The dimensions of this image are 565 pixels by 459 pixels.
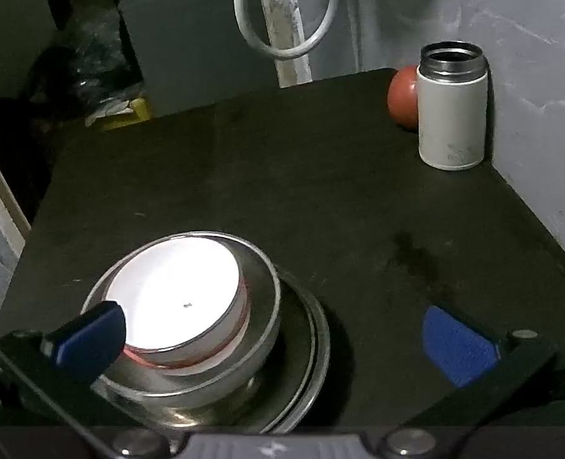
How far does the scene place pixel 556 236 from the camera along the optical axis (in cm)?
35.0

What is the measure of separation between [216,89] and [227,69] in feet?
0.227

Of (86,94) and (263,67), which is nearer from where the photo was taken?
(263,67)

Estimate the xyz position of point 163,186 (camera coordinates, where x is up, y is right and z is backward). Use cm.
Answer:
(4.6, -13.3, -51.2)

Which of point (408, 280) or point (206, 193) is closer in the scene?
point (408, 280)

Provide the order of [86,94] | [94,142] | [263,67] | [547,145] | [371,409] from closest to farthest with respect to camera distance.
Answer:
[371,409] < [547,145] < [94,142] < [263,67] < [86,94]

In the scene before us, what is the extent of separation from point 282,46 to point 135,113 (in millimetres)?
1048

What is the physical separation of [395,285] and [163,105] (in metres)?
1.100

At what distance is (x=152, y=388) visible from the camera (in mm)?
252

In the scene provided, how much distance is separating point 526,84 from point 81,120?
5.705ft

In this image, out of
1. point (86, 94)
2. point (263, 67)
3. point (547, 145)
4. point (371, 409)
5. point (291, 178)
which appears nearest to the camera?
point (371, 409)

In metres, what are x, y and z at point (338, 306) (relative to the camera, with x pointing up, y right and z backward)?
(-0.057, 0.042, -0.343)

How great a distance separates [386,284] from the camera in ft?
1.149

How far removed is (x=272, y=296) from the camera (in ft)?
0.901

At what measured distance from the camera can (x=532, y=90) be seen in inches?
13.07

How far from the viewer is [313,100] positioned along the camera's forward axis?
0.604m

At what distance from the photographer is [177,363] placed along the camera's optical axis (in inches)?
9.97

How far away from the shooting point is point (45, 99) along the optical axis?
1.660m

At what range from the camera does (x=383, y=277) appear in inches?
14.04

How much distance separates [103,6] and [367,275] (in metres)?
1.933

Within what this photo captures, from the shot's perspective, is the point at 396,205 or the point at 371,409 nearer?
the point at 371,409

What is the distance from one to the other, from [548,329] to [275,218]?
0.842ft

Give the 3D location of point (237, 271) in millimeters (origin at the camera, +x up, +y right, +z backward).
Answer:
(-25, -27, -282)
